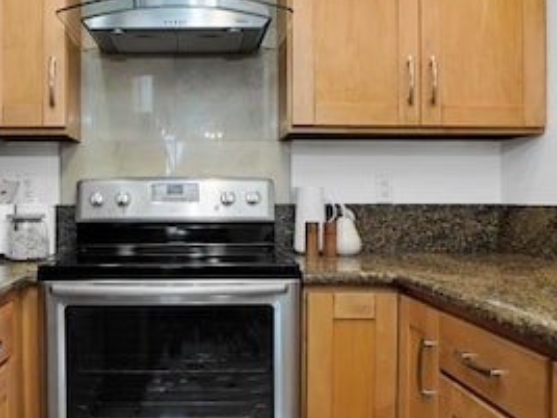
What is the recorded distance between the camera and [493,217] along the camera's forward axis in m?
2.63

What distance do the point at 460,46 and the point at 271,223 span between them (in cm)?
92

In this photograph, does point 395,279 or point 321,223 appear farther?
point 321,223

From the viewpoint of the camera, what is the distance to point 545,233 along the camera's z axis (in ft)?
7.61

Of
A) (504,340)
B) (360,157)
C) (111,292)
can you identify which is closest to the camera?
(504,340)

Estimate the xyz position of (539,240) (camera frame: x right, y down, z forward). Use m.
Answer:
(0.90, 0.10, 2.36)

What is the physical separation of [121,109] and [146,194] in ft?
1.37

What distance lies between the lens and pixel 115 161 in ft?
8.11

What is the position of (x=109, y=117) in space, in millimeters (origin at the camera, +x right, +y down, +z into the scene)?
(-682, -367, 2473)

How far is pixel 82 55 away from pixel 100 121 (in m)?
0.27

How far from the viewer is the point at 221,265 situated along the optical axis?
1902mm

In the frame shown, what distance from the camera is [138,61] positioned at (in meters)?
2.48

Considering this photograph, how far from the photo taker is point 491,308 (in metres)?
1.37

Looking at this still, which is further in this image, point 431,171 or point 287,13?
point 431,171

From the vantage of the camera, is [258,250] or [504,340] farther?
[258,250]

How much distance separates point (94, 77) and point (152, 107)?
261 mm

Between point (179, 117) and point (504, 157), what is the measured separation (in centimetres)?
130

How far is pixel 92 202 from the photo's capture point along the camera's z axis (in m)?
2.28

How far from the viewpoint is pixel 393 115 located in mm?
2288

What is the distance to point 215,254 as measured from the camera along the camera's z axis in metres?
2.20

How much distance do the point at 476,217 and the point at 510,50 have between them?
0.66 meters

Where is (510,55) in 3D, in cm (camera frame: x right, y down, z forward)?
(81, -55, 234)

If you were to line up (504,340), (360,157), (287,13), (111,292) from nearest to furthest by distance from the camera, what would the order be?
(504,340), (111,292), (287,13), (360,157)
